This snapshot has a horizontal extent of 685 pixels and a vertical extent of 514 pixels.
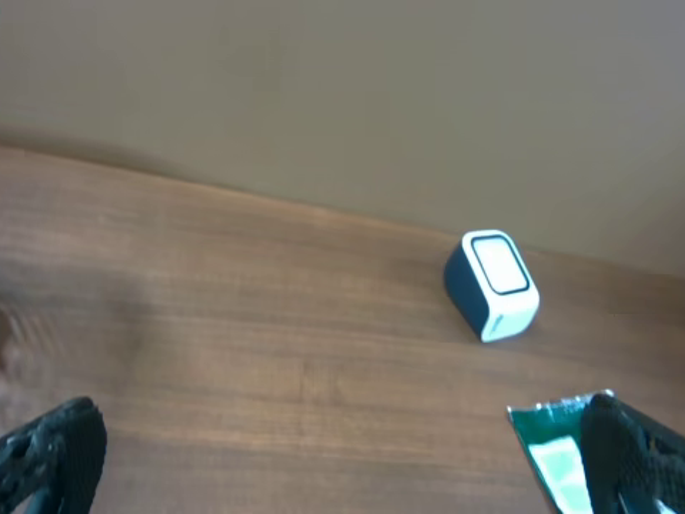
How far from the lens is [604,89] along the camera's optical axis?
607 millimetres

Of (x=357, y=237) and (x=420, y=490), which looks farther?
(x=357, y=237)

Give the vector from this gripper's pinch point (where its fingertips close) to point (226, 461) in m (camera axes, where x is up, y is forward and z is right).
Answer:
(-0.142, 0.300, -0.099)

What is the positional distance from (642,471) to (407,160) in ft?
2.04

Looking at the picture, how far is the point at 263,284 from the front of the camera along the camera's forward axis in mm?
564

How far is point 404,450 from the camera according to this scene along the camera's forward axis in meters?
0.45

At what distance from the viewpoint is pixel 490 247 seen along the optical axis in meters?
0.60

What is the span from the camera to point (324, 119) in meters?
0.62

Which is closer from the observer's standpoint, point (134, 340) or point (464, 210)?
point (134, 340)

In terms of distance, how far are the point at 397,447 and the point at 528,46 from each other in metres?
0.49

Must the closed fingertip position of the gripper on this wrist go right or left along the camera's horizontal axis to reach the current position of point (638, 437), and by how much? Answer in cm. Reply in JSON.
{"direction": "right", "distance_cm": 5.0}

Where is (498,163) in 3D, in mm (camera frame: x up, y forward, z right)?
(137, 678, 229)

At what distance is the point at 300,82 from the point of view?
587 millimetres

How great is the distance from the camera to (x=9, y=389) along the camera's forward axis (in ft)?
1.29

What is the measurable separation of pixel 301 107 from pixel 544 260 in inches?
18.59

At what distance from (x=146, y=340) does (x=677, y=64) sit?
721 mm

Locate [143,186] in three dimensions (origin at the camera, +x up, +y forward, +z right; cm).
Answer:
(9.8, 64.5, -27.7)

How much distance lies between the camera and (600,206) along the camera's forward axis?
736 millimetres

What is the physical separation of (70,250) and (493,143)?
560 mm

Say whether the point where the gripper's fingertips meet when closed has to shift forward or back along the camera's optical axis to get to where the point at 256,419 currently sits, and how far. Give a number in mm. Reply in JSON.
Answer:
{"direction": "forward", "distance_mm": 337}

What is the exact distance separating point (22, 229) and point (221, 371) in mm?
297

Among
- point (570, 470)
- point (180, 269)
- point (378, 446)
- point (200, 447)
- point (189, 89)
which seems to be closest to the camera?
point (200, 447)

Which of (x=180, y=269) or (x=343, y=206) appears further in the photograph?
(x=343, y=206)

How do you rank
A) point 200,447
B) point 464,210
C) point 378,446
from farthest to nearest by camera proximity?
1. point 464,210
2. point 378,446
3. point 200,447

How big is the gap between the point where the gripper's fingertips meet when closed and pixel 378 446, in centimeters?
38.1

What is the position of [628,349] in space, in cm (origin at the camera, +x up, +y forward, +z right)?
(-13.2, 65.8, 41.2)

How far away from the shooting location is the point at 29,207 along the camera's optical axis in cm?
55.8
